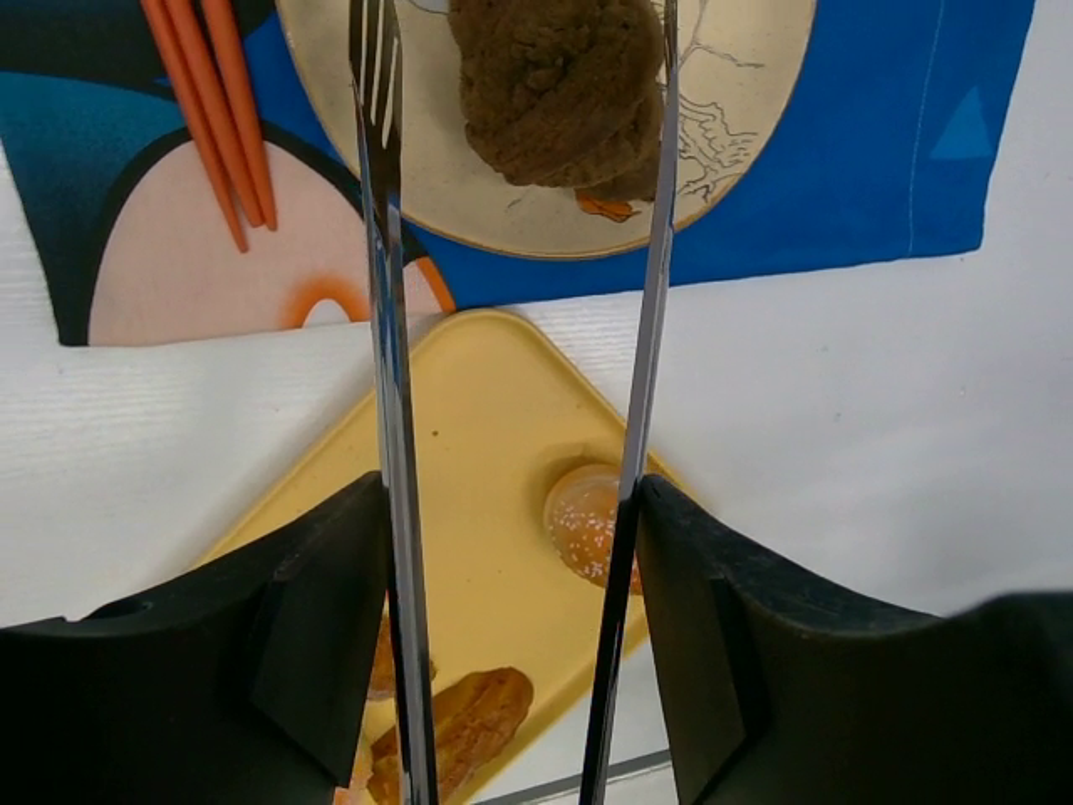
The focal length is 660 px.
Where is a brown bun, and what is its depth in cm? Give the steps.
Pixel: (582, 502)
Opposite edges: (572, 570), (586, 465)
Size in the image = sqrt((586 - 572)^2 + (570 - 465)^2) = 106 px
True size: about 5.0 cm
Distance from the camera = focal length * true size / size in the image = 660 * 5.0 / 106 = 31.1 cm
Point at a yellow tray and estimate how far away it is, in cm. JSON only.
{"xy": [508, 418], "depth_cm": 30.9}
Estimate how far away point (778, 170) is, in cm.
29.5
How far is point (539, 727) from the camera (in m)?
0.384
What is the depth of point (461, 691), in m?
0.360
